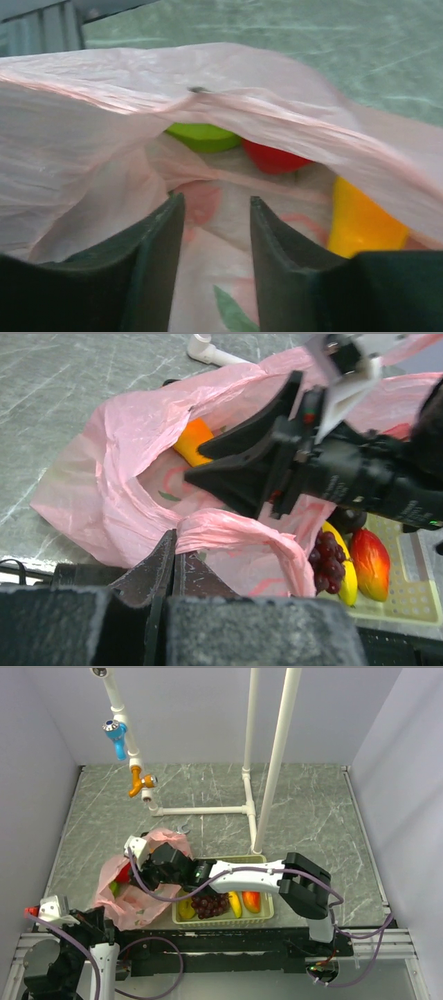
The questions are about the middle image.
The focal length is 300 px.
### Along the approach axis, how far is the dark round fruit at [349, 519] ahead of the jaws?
Roughly 0.201 meters ahead of the tips.

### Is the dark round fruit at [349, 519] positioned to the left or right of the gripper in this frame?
Right, no doubt.

